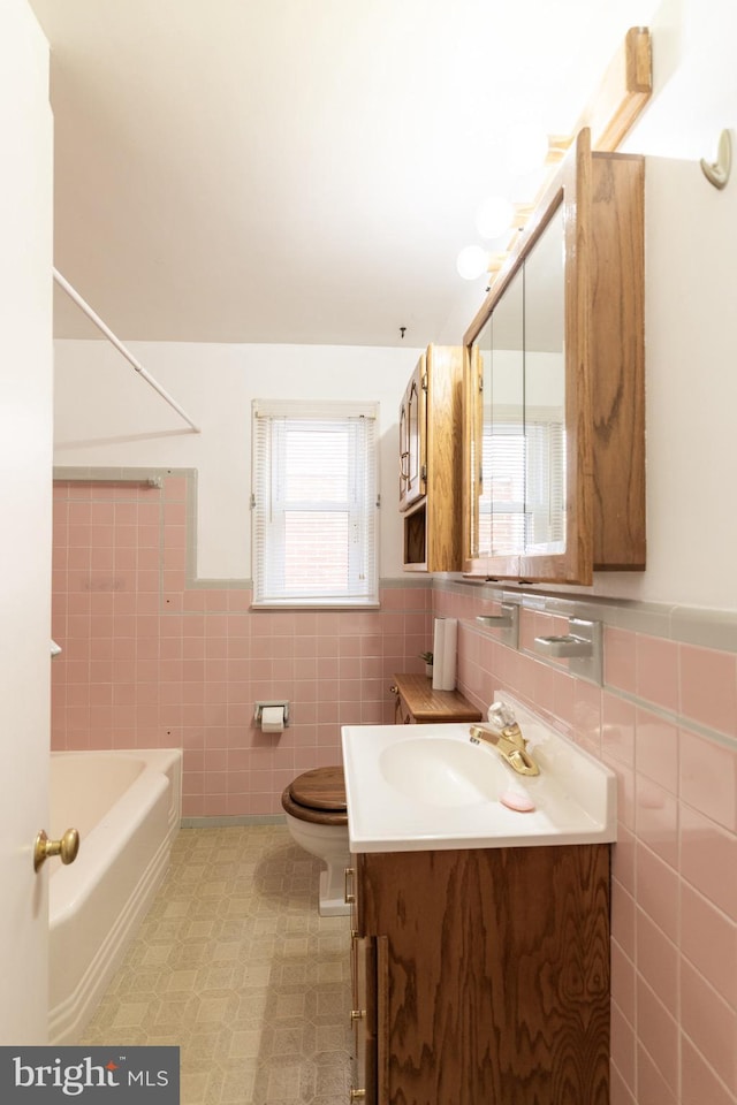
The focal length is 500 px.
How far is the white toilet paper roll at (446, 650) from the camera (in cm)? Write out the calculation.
Opposite edges: (445, 618), (444, 691)
True size ≈ 29.9 cm
Apparent size = √((445 - 444)² + (691 - 618)²) = 73 px
Depth = focal length × true size / apparent size = 500 × 29.9 / 73 = 204.8 cm
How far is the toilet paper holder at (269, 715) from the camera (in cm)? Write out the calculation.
Opposite edges: (253, 717), (289, 717)
True size ≈ 18.1 cm
Apparent size = 289 - 253 = 36 px
Depth = focal length × true size / apparent size = 500 × 18.1 / 36 = 251.4 cm
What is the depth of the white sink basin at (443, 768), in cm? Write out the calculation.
Opposite edges: (383, 777), (500, 761)
True size ≈ 32.0 cm
Apparent size = √((500 - 383)² + (777 - 761)²) = 118 px
Depth = focal length × true size / apparent size = 500 × 32.0 / 118 = 135.6 cm
